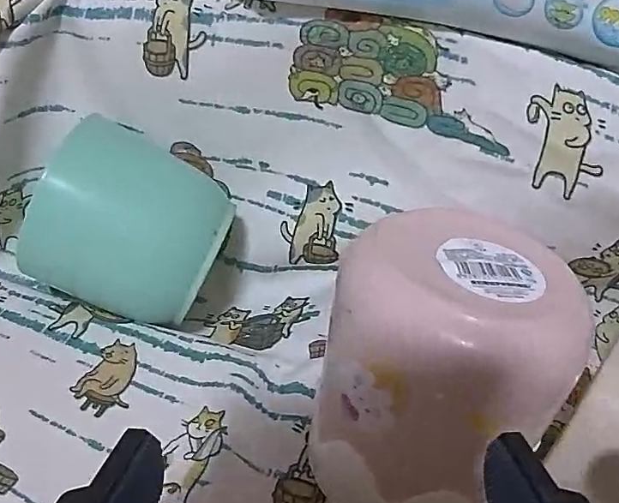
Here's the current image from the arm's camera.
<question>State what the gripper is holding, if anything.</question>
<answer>The gripper isn't holding anything.</answer>
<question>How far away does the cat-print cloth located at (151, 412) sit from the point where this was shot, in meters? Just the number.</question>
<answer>0.200</answer>
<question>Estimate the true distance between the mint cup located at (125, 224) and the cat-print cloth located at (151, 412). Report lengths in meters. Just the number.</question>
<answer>0.084</answer>
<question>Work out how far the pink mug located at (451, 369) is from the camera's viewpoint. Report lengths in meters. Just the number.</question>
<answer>0.126</answer>
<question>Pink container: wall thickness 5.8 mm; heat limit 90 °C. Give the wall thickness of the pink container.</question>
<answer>5.8 mm</answer>
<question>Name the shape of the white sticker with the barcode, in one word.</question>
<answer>Oval</answer>
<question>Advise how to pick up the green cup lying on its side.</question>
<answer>Grip gently across its sides</answer>
